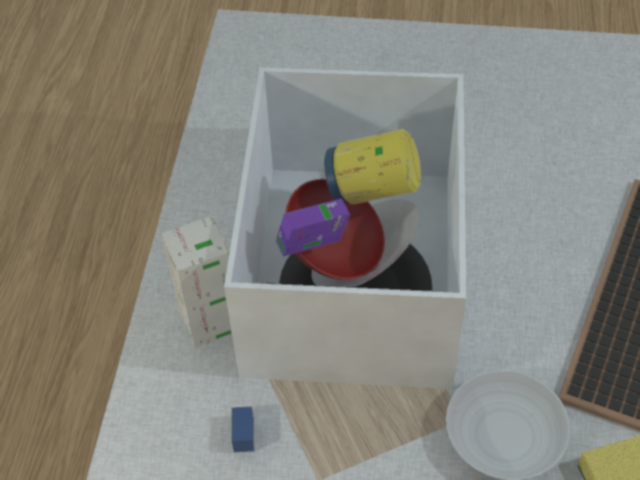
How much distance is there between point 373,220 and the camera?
154.3 cm

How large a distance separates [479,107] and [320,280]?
0.475 metres

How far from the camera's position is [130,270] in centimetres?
253.6

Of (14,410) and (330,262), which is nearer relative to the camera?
(330,262)

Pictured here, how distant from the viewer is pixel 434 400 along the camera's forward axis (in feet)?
4.761

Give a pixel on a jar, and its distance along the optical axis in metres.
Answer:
(373, 167), 1.436 metres

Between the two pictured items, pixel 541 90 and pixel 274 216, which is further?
pixel 541 90

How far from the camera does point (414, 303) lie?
130.6 cm

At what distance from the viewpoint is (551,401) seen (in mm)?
1413

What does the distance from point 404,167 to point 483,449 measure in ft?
1.287

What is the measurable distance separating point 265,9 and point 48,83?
2.206 ft

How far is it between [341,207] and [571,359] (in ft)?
1.285

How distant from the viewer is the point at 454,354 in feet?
4.565

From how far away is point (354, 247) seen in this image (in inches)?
60.48

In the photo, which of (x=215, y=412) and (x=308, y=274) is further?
(x=308, y=274)

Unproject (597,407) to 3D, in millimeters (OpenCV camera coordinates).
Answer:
(376, 227, 1423)

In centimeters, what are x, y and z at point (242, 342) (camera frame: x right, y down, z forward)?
(-10.4, 13.7, 140.7)

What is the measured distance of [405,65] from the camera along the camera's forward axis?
187.2 centimetres

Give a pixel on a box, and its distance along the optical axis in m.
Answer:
[312,227], 1.394 m
